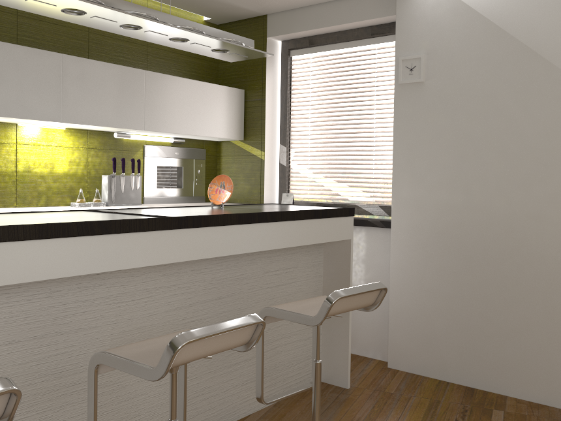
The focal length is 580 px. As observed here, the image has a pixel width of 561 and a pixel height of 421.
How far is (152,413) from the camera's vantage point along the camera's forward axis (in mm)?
2684

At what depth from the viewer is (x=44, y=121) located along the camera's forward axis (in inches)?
140

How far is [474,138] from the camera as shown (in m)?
3.63

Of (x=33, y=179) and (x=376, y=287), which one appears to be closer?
(x=376, y=287)

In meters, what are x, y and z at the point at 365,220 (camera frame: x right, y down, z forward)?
(0.62, 0.07, 4.20)

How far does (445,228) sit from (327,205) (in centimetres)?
114

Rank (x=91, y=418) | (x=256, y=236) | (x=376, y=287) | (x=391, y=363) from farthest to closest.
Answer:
(x=391, y=363), (x=256, y=236), (x=376, y=287), (x=91, y=418)

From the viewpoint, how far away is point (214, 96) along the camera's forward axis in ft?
15.3

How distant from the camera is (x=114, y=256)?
2.23 metres

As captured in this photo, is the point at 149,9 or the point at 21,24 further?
the point at 21,24

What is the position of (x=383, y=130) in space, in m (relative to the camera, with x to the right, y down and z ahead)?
(0.78, -0.60, 4.37)

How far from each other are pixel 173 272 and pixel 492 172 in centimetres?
207

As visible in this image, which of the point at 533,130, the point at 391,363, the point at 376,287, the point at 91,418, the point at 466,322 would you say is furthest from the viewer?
the point at 391,363

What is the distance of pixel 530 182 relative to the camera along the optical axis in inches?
135

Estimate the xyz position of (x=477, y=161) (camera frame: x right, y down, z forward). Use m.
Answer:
(1.24, -0.31, 3.62)

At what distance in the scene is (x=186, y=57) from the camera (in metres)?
4.85

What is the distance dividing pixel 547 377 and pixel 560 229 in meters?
0.88

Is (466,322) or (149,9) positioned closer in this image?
(149,9)

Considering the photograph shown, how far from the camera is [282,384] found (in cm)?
345

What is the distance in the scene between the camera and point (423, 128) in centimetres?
384

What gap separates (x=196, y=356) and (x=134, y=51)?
3.25 meters

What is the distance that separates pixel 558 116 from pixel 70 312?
9.20ft

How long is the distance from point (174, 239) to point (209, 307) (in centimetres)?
60
